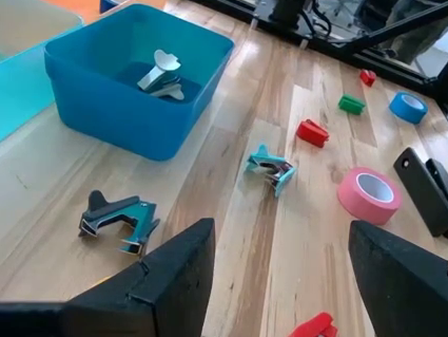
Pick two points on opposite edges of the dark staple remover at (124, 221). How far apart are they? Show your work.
True span ≈ 4.5 cm
Endpoints: (87, 207), (151, 231)
Span in pixels = √((151 − 87)² + (231 − 207)²) = 68 px
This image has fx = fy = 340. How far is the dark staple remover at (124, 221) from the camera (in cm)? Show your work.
Depth = focal length × true span ÷ span in pixels = 340 × 4.5 ÷ 68 = 22.5 cm
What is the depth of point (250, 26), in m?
0.679
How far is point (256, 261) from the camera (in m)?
0.269
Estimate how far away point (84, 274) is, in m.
0.217
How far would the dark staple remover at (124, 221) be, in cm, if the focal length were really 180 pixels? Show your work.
Depth = focal length × true span ÷ span in pixels = 180 × 4.5 ÷ 68 = 11.9 cm
